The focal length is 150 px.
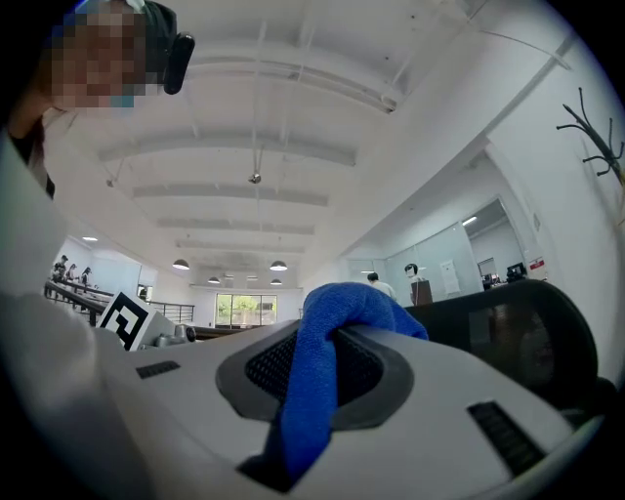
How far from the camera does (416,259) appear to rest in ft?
10.825

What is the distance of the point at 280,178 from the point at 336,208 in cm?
145.6

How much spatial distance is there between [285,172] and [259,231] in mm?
2368

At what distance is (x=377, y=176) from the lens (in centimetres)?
199.7

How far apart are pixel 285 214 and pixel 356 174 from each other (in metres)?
2.337

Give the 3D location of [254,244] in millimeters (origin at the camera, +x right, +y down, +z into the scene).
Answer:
(-2332, -132, 5303)

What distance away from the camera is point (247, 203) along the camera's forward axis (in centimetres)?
365.4

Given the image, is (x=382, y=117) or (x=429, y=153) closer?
(x=429, y=153)

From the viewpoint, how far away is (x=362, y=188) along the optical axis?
2.388m

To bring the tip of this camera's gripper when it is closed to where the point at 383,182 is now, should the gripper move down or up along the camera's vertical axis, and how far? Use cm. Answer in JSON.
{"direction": "up", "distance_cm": 98.0}

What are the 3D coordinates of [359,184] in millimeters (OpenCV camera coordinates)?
(779, -1149, 2467)

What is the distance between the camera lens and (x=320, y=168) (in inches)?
112.02

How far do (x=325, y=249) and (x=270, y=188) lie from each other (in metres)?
2.111

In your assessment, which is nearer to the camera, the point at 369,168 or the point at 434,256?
the point at 369,168

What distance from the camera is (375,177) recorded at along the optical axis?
6.705 ft

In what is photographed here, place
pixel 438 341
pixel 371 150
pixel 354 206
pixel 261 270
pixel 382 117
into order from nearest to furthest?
pixel 438 341 < pixel 382 117 < pixel 371 150 < pixel 354 206 < pixel 261 270

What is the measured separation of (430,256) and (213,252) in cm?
724.2

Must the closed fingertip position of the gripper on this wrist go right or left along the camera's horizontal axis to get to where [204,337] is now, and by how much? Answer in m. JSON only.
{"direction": "left", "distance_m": 0.668}

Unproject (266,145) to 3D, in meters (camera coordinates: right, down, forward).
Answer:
(-0.856, -1.741, 2.149)

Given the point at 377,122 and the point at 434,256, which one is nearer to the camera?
the point at 377,122

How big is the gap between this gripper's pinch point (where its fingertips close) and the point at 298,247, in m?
5.646

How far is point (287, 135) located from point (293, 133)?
12.8cm

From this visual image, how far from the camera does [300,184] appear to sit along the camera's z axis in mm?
3236

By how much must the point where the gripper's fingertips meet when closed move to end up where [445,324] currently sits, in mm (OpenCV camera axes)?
(201, 62, 58)

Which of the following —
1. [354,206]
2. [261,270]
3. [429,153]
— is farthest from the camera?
[261,270]

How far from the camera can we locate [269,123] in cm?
188.7

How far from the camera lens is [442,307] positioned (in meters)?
0.190
